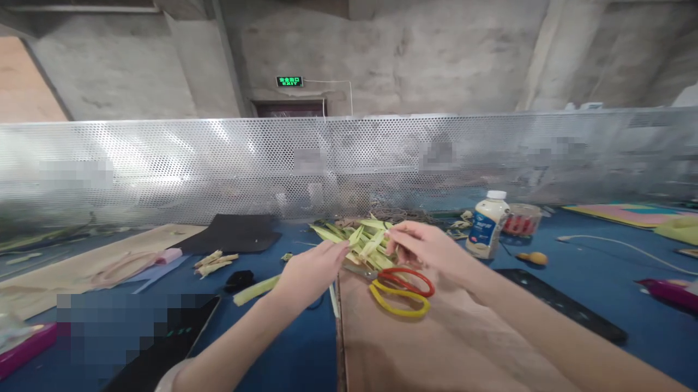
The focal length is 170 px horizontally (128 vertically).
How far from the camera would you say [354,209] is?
0.721m

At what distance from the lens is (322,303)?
0.305m

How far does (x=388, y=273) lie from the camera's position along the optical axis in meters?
0.366

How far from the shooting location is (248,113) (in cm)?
218.5

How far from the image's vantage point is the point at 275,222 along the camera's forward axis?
650mm

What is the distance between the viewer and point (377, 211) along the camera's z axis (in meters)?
0.650

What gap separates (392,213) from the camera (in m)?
0.623

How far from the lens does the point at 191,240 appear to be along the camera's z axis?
53.6 centimetres

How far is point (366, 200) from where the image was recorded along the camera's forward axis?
0.723 m
